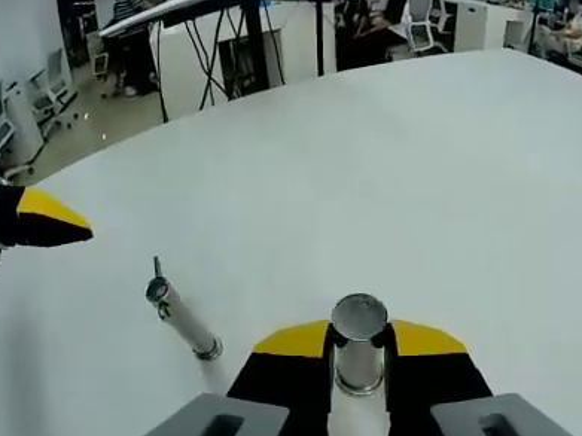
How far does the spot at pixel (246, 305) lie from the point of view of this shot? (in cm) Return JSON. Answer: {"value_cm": 19.7}
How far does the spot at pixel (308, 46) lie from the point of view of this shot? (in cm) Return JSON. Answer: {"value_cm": 174.9}
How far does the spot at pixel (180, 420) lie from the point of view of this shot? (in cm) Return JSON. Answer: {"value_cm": 5.6}
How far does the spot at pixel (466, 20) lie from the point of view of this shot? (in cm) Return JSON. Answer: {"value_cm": 229.9}
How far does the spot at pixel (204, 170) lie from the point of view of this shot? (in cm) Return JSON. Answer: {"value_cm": 32.1}
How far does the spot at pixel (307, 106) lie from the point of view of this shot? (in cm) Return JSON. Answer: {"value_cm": 41.0}
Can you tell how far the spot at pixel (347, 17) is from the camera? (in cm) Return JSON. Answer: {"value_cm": 186.1}
